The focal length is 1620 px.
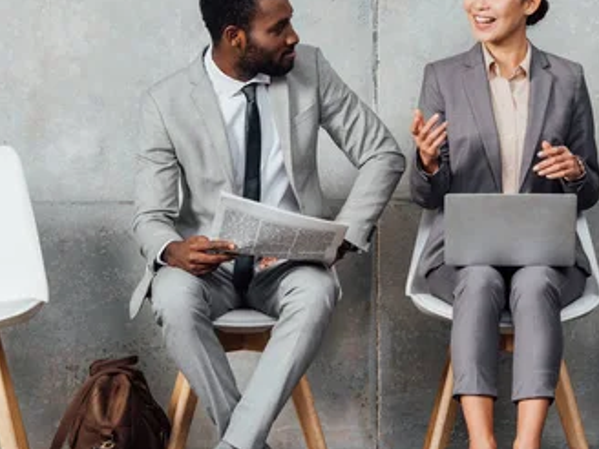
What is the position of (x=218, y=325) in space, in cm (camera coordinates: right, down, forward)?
(-22, 27, 437)

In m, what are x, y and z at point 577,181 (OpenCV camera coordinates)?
(0.76, -0.12, 4.39)

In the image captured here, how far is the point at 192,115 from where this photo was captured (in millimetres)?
4528

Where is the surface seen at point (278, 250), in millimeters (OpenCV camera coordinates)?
(-54, 69, 4209)

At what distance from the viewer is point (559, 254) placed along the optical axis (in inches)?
169

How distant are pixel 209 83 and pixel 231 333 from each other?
70cm

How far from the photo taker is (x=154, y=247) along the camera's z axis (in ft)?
14.5

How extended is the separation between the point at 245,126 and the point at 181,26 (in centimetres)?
79

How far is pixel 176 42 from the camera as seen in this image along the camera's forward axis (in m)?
5.23

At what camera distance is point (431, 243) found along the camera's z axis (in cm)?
457

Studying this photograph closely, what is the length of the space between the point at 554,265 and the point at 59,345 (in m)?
1.77

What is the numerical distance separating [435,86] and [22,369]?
1688 mm

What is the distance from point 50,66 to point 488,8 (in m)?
1.53

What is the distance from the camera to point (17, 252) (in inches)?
189

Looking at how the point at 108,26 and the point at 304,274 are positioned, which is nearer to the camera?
the point at 304,274

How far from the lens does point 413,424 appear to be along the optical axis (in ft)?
17.1

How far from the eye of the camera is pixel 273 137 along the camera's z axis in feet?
15.0

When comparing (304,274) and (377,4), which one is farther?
(377,4)

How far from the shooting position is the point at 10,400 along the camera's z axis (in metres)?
4.60

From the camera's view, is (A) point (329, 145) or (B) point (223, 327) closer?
(B) point (223, 327)

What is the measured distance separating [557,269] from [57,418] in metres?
1.82
